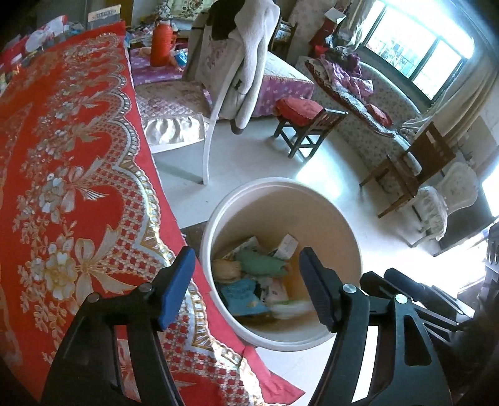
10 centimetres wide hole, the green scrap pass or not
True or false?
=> true
